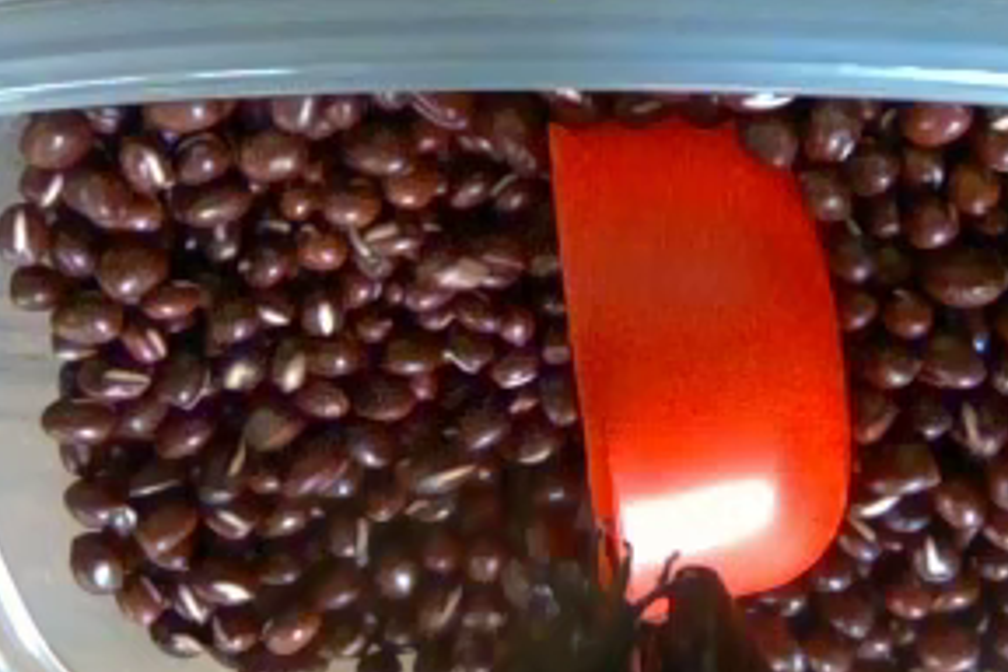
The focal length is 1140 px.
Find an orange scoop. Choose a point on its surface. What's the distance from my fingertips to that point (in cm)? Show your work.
Where the fingertips would meet: pixel (649, 621), depth ≈ 9.5 cm
Orange scoop: pixel (712, 393), depth ≈ 11.8 cm
Forward = object depth - fingertip depth = 11.8 - 9.5 = 2.3 cm
Right of the fingertips ≈ 0.6 cm
Down from the fingertips ≈ -1.5 cm
Total distance = √(forward² + right² + down²) = √(2.3² + 0.6² + (-1.5)²) = 2.8 cm
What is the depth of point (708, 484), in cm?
11.9
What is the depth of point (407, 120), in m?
0.118
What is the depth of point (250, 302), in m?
0.126
